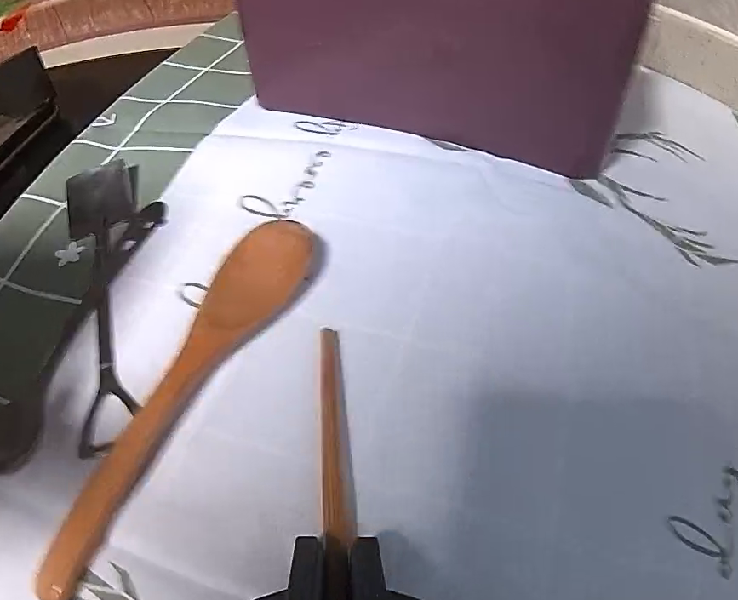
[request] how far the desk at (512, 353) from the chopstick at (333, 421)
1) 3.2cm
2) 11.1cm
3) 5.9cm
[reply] 3
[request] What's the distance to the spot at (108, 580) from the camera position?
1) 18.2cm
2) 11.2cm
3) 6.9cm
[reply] 2
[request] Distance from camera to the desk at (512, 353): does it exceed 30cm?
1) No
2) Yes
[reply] 1
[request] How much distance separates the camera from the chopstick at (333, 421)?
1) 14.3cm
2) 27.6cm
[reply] 1
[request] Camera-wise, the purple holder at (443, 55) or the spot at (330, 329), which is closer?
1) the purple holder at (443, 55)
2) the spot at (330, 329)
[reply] 2
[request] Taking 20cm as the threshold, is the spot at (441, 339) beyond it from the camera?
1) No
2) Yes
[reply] 1
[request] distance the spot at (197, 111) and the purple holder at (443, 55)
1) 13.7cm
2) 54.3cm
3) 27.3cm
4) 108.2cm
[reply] 1
